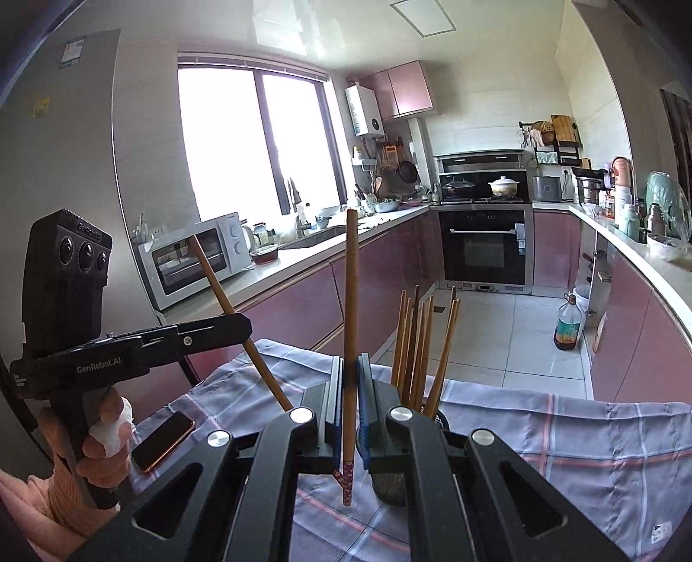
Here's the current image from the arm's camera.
At which pixel can you see a floor bottle, and how far away, in m? 567,321, 1.16 m
Which is nearest the camera out of point 337,163 and the phone? the phone
How far back from point 298,314 is point 218,160 along the optical axis? 0.26 m
